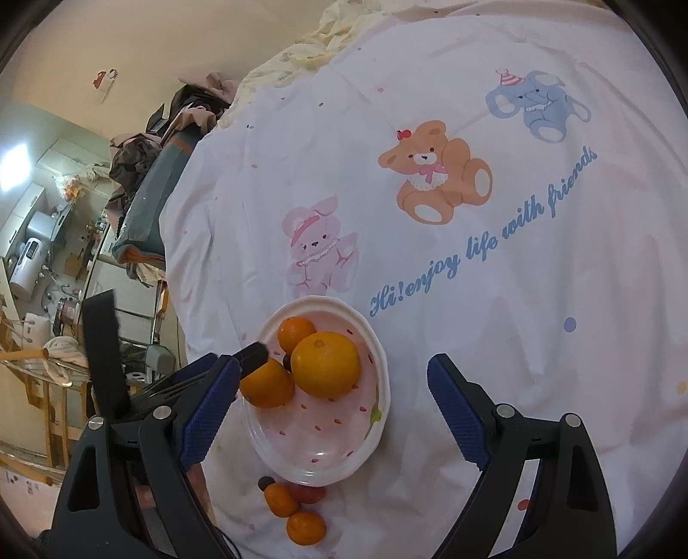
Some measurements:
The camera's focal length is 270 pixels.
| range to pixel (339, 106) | 37.3 centimetres |
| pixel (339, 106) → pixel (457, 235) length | 32.1 centimetres |
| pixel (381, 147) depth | 29.1 centimetres |
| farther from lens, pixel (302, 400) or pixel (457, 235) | Pixel (302, 400) |
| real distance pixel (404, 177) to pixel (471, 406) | 24.5 centimetres |
